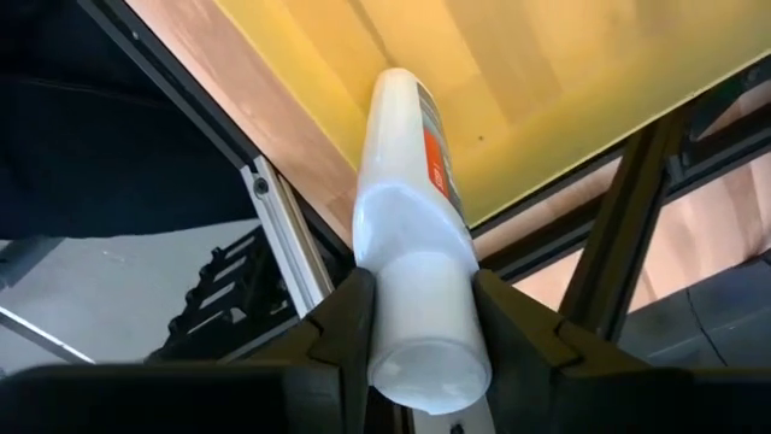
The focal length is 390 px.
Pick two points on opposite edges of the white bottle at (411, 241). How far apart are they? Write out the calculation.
Real size ≈ 3.1 cm
Edges: (354, 249), (469, 234)
Apparent size = √((469 - 354)² + (249 - 234)²) = 116 px
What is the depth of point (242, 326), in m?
0.337
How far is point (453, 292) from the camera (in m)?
0.090
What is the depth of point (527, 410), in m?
0.069
